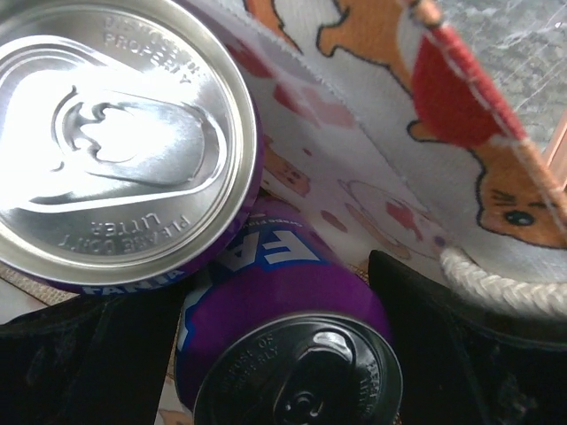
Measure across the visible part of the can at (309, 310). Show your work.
True size ≈ 5.6 cm
Opposite edges: (182, 310), (384, 310)
Apparent size = 384 − 182 = 202 px
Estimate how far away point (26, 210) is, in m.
0.06
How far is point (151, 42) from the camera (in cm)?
6.6
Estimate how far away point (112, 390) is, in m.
0.08
